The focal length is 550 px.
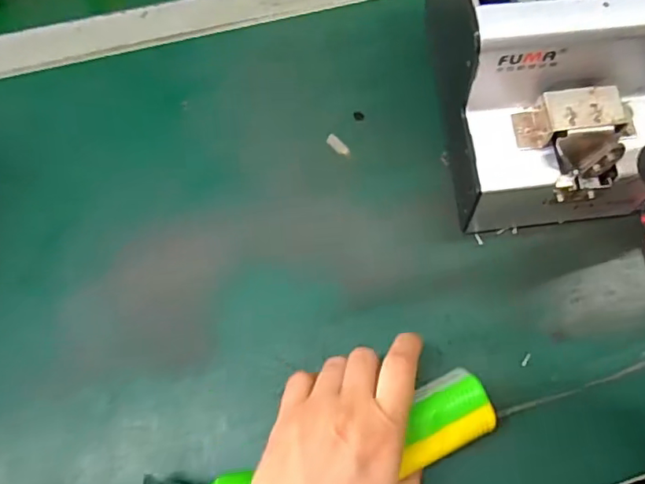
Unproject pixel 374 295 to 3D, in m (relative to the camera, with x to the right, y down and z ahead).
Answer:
(0.037, 0.036, 0.375)

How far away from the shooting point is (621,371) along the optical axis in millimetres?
345

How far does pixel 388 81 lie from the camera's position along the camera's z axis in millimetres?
426

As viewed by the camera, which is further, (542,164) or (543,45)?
(542,164)

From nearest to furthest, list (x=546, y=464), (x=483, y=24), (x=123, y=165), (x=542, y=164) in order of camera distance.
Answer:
1. (x=483, y=24)
2. (x=542, y=164)
3. (x=546, y=464)
4. (x=123, y=165)

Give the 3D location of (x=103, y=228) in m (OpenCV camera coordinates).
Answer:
(-0.151, -0.011, 0.417)

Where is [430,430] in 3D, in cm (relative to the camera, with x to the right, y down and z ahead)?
(6.0, 10.2, 30.3)

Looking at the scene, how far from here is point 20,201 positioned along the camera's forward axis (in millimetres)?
423

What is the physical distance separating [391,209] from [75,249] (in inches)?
8.71

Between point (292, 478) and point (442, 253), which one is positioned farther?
point (442, 253)

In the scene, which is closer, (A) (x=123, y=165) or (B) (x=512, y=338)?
(B) (x=512, y=338)

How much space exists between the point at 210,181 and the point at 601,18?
0.937ft

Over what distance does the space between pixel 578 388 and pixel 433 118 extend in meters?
0.217

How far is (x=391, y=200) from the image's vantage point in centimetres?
39.4

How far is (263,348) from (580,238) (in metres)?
0.231

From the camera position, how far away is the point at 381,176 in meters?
0.401

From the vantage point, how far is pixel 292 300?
0.384m

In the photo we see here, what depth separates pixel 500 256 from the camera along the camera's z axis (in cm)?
37.4

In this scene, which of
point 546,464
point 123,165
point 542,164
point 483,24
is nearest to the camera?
point 483,24

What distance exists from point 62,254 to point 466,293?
279 mm

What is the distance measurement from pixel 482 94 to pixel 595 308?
0.549 ft

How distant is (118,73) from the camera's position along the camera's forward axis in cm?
45.8

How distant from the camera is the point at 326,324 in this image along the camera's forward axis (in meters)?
0.373
